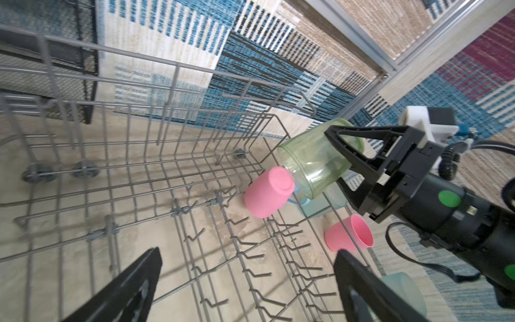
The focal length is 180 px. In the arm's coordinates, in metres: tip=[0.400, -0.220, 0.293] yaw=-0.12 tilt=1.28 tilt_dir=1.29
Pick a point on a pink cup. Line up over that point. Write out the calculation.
Pink cup: pixel (269, 192)
Going straight down, the gripper lands at: (154, 315)
Gap right in the image ~ 0.128 m
Gap up in the image ~ 0.159 m
Image right, in the arm's axes = (cos(yaw), sin(yaw)) = (cos(-0.12), sin(-0.12)) = (0.993, -0.120)
Image up, in the arm's axes = (-sin(yaw), cos(yaw)) = (0.120, 0.993)
Move = gap right * image right + gap up * image up = 0.128 * (0.993, -0.120) + 0.159 * (0.120, 0.993) = (0.146, 0.143) m
New position = tip + move = (0.400, -0.220) + (0.146, 0.143) = (0.546, -0.077) m
Length of the move = sqrt(0.146**2 + 0.143**2) = 0.204 m
Lined up before moving (within 0.02 m)? 0.204 >= 0.02, so no
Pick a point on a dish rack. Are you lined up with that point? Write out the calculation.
Dish rack: pixel (158, 168)
Going straight down, the gripper lands at: (154, 315)
Gap right in the image ~ -0.070 m, after correcting for the viewing angle (in raw pixels, the point is right of the landing spot)
Gap up in the image ~ 0.230 m
Image right, in the arm's axes = (cos(yaw), sin(yaw)) = (cos(-0.12), sin(-0.12)) = (0.993, -0.120)
Image up, in the arm's axes = (-sin(yaw), cos(yaw)) = (0.120, 0.993)
Move = gap right * image right + gap up * image up = -0.070 * (0.993, -0.120) + 0.230 * (0.120, 0.993) = (-0.042, 0.237) m
New position = tip + move = (0.400, -0.220) + (-0.042, 0.237) = (0.358, 0.017) m
Length of the move = sqrt((-0.042)**2 + 0.237**2) = 0.241 m
Lined up (within 0.02 m)? 0.241 >= 0.02, so no
